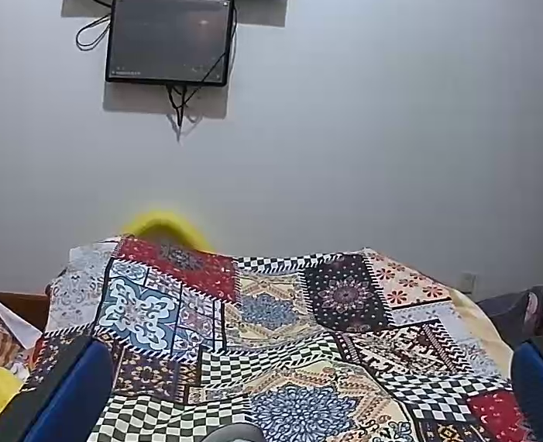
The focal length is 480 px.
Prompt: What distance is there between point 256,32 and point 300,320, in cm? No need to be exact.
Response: 104 cm

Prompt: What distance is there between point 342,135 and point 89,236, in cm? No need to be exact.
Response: 96 cm

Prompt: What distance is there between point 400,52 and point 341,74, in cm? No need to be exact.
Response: 24 cm

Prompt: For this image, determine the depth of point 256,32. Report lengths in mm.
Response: 1502 mm

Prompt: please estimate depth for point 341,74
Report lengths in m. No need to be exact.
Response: 1.58 m

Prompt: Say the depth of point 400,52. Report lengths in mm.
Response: 1589 mm

